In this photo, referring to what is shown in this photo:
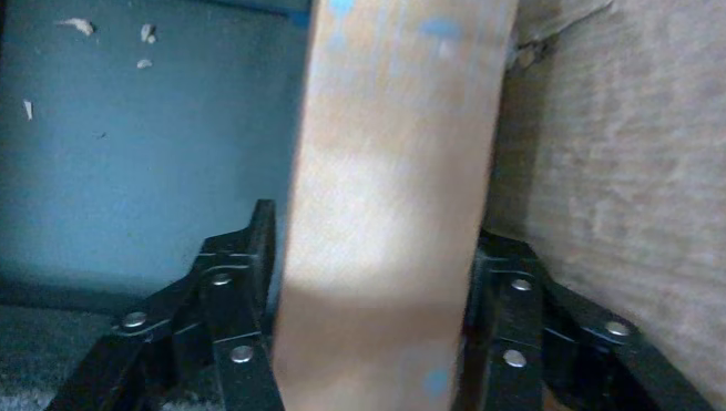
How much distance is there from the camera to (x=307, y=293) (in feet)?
0.398

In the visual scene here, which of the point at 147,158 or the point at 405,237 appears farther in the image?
the point at 147,158

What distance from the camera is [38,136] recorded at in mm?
245

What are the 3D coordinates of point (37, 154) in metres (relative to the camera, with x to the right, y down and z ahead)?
(-0.174, -0.027, 0.246)

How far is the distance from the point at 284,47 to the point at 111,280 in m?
0.160

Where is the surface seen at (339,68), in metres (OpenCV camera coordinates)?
(-0.006, -0.033, 0.117)

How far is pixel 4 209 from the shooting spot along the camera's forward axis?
0.247m

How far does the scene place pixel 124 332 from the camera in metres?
0.094

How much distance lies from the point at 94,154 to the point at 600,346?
25.1 centimetres

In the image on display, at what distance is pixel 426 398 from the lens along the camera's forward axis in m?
0.127

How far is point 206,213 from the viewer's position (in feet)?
0.868

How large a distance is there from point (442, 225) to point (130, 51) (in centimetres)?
20.7

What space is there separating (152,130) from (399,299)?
19.0 centimetres

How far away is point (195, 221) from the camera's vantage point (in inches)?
10.40

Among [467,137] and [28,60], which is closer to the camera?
[467,137]

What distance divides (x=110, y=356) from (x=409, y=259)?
71 mm

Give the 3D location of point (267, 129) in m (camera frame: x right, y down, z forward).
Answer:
(-0.053, -0.042, 0.264)

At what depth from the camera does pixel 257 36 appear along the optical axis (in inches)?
10.08

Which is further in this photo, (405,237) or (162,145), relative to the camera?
(162,145)

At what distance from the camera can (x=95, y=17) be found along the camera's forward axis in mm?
241

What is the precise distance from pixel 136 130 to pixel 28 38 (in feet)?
0.232
